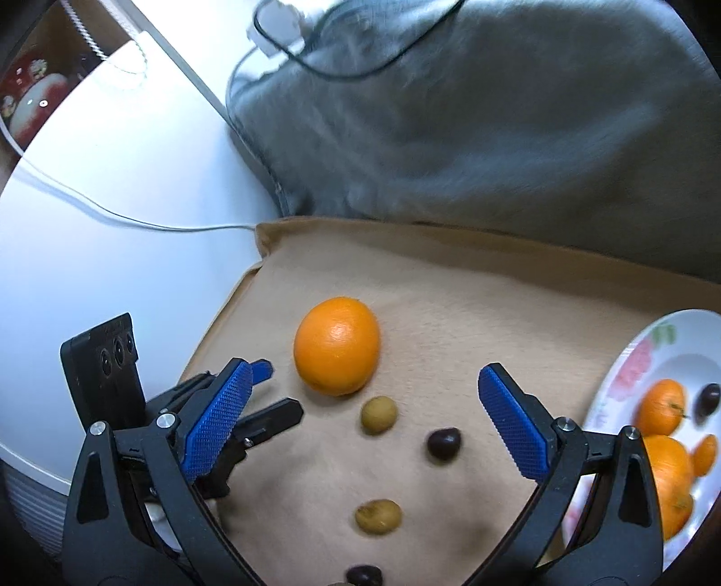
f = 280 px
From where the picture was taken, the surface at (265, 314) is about 310 mm away.
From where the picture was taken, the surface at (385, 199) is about 237 mm away.
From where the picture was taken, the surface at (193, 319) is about 321 mm away.
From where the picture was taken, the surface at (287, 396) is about 234 mm away.
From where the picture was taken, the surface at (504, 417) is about 81 mm away.
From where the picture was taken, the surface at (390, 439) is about 173 mm away.
